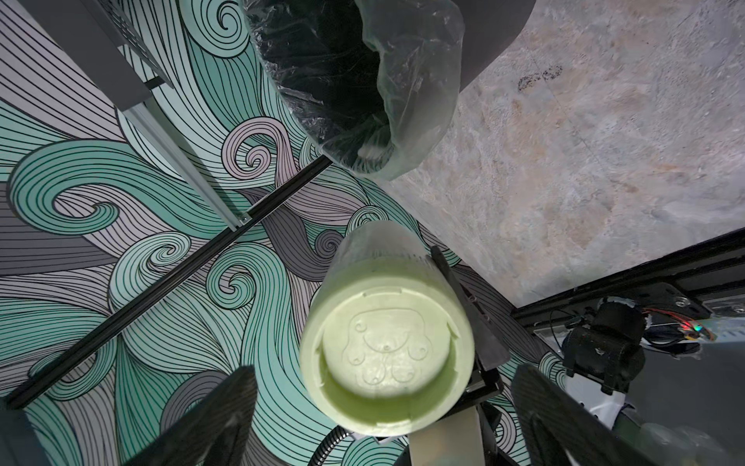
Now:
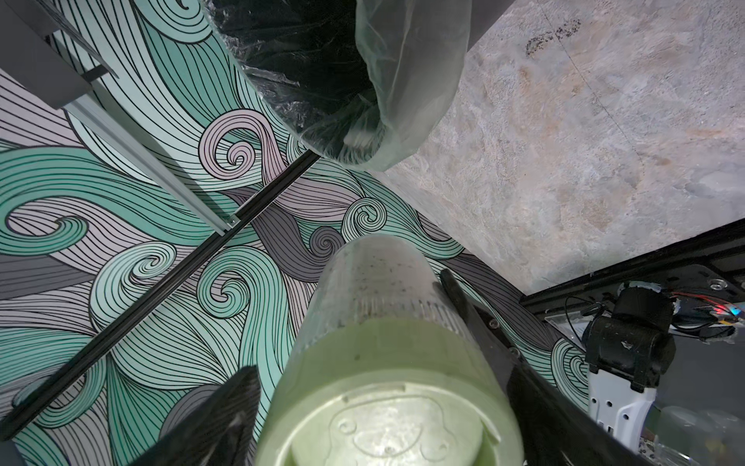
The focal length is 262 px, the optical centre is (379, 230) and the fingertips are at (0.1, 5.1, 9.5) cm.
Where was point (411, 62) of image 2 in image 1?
[416, 102]
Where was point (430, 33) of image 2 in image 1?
[432, 84]
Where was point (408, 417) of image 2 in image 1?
[401, 324]
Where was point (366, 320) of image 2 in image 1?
[378, 257]
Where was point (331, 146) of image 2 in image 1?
[347, 156]
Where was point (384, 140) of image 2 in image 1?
[393, 155]
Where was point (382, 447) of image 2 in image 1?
[382, 345]
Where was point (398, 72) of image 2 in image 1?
[406, 108]
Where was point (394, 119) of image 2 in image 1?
[401, 141]
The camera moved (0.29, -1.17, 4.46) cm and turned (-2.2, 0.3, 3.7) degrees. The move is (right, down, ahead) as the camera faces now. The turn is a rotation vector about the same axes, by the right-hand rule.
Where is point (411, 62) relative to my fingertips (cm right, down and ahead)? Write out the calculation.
Same point in image 1: (416, 102)
Lens distortion: small
Without the rotation = (416, 102) rotated by (2.2, -0.3, -3.7) degrees = (407, 87)
Disparity in y = 87 - 62 = 25 px
Pixels from centre = 87 - 230 = -143 px
Depth = (focal length × move down - pixels from centre × move ahead) / disparity = (262 × (-1.17) - (-143) × 4.46) / 25 = (-306.54 - (-637.78)) / 25 = 331.24 / 25 = 13.2 cm
Right of the camera ≈ 1.6 cm
Down from the camera ≈ -7.9 cm
From the fingertips = (right, down, depth) - fingertips = (1.6, -7.9, 13.2) - (0.1, 5.1, 9.5) = (1.5, -13.0, 3.7) cm
If I closed now, would that point be between the fingertips? no
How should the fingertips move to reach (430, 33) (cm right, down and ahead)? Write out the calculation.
Same point in image 1: (432, 84)
Lens distortion: small
Without the rotation = (432, 84) rotated by (2.2, -0.3, -3.7) degrees = (422, 68)
Disparity in y = 68 - 33 = 35 px
Pixels from centre = 68 - 230 = -162 px
Depth = (focal length × move down - pixels from centre × move ahead) / disparity = (262 × (-1.17) - (-162) × 4.46) / 35 = (-306.54 - (-722.52)) / 35 = 415.98 / 35 = 11.9 cm
Right of the camera ≈ 2.3 cm
Down from the camera ≈ -8.3 cm
From the fingertips = (right, down, depth) - fingertips = (2.3, -8.3, 11.9) - (0.1, 5.1, 9.5) = (2.2, -13.4, 2.4) cm
If I closed now, would that point be between the fingertips? no
